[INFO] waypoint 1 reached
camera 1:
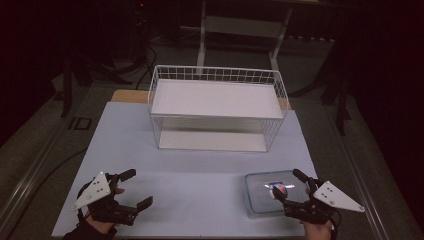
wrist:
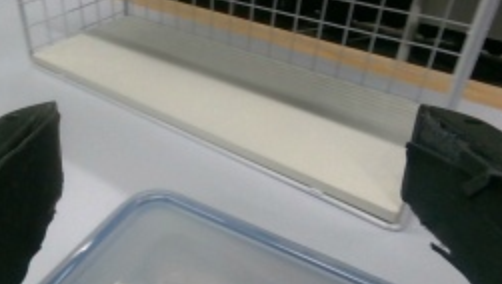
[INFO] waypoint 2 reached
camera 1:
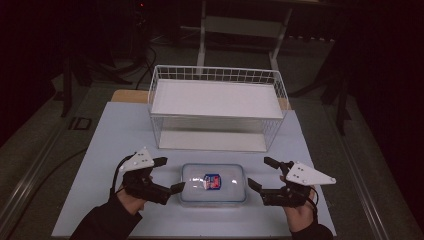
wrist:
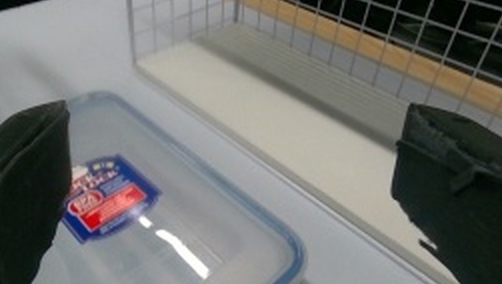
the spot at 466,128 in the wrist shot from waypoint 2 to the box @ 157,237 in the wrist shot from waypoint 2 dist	163 millimetres
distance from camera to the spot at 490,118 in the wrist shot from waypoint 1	448 millimetres
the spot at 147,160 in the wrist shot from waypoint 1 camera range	340 millimetres
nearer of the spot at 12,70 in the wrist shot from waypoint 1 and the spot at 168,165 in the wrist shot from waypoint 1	the spot at 168,165 in the wrist shot from waypoint 1
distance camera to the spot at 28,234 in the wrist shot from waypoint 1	75 millimetres
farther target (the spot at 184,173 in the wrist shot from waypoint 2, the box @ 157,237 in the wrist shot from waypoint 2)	the spot at 184,173 in the wrist shot from waypoint 2
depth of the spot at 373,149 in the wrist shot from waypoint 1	360 millimetres
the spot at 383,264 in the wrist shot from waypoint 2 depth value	303 millimetres
